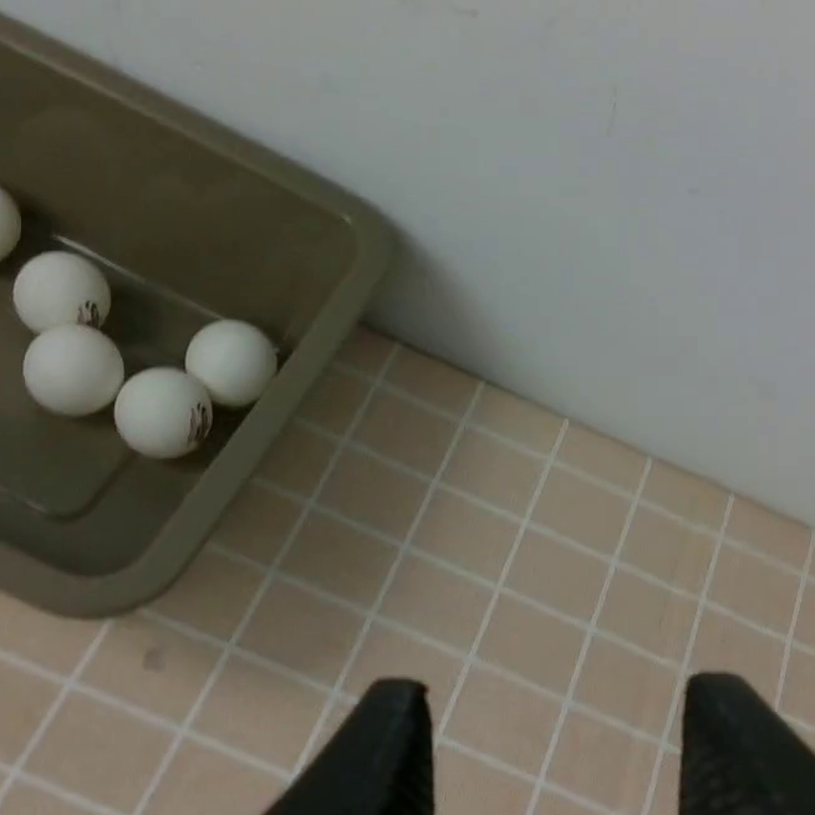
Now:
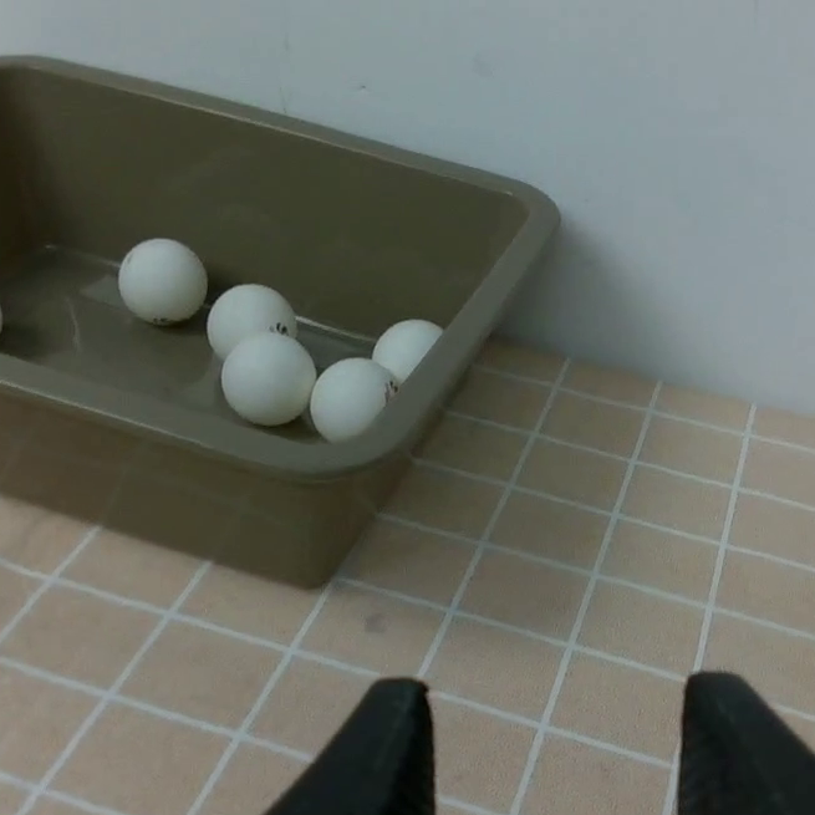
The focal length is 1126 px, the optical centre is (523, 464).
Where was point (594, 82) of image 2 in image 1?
[445, 127]
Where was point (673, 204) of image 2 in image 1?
[512, 248]
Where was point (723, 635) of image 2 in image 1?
[474, 688]
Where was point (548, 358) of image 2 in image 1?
[376, 343]
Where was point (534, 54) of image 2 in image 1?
[387, 85]
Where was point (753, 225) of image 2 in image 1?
[584, 284]
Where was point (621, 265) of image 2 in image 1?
[457, 282]
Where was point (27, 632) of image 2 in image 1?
out of view
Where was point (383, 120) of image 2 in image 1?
[227, 97]
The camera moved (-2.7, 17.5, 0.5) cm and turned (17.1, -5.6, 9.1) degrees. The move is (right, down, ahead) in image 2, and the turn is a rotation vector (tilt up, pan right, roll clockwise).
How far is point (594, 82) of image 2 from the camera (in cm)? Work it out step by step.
In image 1: (445, 127)
Lens distortion: small
Corrected for the turn = (445, 127) rotated by (-17.1, 5.6, -9.1) degrees = (533, 479)
Shift in y = 479 - 82 = 397 px
Pixels from centre = 479 - 464 = 15 px
Depth = (focal length * move down - pixels from centre * move ahead) / shift = (1126 * 17.5 - 15 * 0.5) / 397 = (19705 - 7.5) / 397 = 19697.5 / 397 = 49.6 cm
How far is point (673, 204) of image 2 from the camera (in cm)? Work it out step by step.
In image 1: (512, 248)
Lens distortion: small
Corrected for the turn = (512, 248) rotated by (-17.1, 5.6, -9.1) degrees = (615, 581)
Shift in y = 581 - 204 = 377 px
Pixels from centre = 581 - 464 = 117 px
Depth = (focal length * move down - pixels from centre * move ahead) / shift = (1126 * 17.5 - 117 * 0.5) / 377 = (19705 - 58.5) / 377 = 19646.5 / 377 = 52.1 cm
